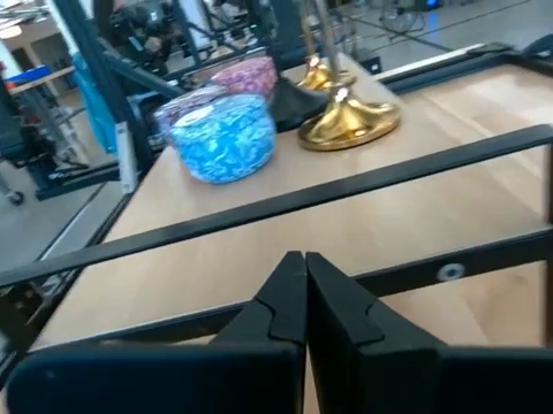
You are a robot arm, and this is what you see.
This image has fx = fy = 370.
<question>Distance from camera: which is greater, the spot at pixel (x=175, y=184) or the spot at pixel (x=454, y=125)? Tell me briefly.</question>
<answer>That would be the spot at pixel (x=454, y=125).</answer>
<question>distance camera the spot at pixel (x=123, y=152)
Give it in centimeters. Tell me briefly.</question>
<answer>I'd say 72.3 cm.</answer>
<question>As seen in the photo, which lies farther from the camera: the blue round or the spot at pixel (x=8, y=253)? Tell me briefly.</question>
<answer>It would be the spot at pixel (x=8, y=253).</answer>
